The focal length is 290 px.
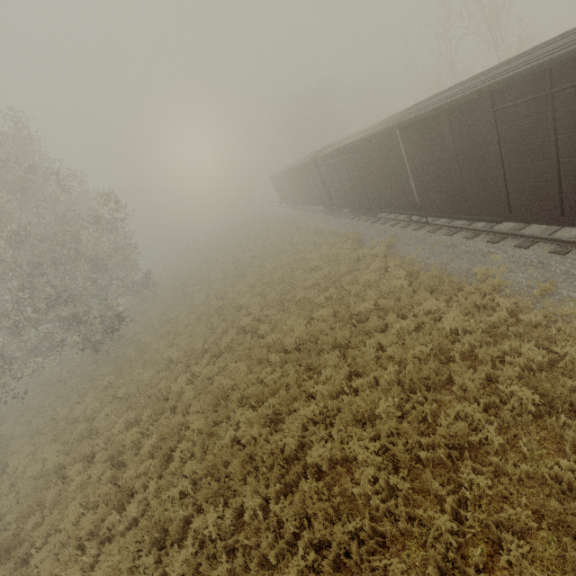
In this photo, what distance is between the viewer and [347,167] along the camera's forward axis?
15.8 meters

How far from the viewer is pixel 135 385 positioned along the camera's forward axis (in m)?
13.4

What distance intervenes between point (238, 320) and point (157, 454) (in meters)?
7.03

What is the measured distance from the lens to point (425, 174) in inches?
412

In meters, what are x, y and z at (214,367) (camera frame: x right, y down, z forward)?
(-2.98, 3.24, 11.70)

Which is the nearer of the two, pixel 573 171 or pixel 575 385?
pixel 575 385

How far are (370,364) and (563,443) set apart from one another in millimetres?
3928

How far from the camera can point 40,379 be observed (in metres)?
21.5

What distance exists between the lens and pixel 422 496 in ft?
17.0

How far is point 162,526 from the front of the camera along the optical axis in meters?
6.73

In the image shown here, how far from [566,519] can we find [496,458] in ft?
3.42

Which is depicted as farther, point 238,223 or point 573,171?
point 238,223

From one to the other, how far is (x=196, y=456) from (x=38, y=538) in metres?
4.37

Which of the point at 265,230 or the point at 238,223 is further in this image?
the point at 238,223

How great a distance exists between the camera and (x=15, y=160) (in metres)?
15.4

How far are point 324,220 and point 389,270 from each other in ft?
44.1

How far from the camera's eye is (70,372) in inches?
740

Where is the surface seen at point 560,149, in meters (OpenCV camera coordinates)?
(5.94, -3.01, 6.28)

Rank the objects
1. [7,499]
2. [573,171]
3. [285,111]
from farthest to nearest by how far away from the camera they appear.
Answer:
[285,111]
[7,499]
[573,171]

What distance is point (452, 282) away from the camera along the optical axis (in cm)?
959

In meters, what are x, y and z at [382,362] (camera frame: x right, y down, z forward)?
(2.52, 1.97, 7.66)

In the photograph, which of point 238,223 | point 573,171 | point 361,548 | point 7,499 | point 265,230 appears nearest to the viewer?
point 361,548
